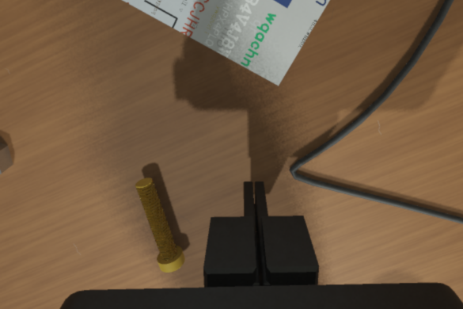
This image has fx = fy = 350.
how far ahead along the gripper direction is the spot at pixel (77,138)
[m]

0.011 metres

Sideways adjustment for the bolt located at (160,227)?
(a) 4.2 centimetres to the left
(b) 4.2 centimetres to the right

(a)

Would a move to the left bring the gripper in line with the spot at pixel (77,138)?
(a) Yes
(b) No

(a)

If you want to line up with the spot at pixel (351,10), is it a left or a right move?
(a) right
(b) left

(a)

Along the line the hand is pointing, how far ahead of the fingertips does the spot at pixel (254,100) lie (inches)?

0.4 inches

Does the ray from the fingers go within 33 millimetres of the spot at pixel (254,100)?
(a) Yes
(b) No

(b)

